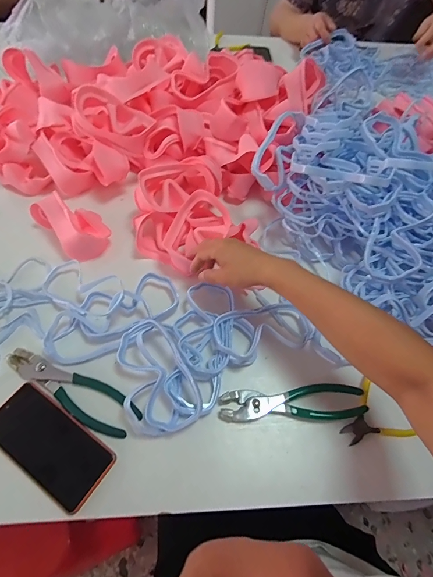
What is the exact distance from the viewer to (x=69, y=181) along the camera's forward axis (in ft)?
1.974

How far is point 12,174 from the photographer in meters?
0.618

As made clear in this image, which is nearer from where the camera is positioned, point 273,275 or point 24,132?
point 273,275

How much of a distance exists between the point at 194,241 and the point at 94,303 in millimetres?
191

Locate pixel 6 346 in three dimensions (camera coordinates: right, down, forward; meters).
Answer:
(-0.303, 0.085, 0.472)

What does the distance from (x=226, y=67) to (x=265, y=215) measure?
0.307 m

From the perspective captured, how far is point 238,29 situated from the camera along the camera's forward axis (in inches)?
67.91

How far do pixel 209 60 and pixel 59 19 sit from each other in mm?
418

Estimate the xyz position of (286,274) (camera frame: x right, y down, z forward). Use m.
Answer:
(0.085, -0.017, 0.400)

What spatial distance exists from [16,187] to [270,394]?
23.21 inches

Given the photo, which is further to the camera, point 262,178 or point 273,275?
point 262,178

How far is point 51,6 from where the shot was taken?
753 millimetres

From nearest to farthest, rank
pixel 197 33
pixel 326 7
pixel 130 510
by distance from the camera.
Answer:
1. pixel 130 510
2. pixel 197 33
3. pixel 326 7

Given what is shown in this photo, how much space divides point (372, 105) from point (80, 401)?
0.789 metres

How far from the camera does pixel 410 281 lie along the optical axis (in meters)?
0.502

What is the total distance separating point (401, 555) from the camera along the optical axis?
1019mm

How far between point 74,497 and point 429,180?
695mm

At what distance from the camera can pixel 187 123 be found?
0.589 m

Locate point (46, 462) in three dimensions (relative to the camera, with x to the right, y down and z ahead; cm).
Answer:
(-21.1, 21.6, 40.6)

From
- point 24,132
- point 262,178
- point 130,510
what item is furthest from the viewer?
point 24,132

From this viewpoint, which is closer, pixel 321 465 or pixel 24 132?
pixel 321 465

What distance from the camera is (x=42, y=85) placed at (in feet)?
2.236

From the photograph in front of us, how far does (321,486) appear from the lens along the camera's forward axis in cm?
41.6
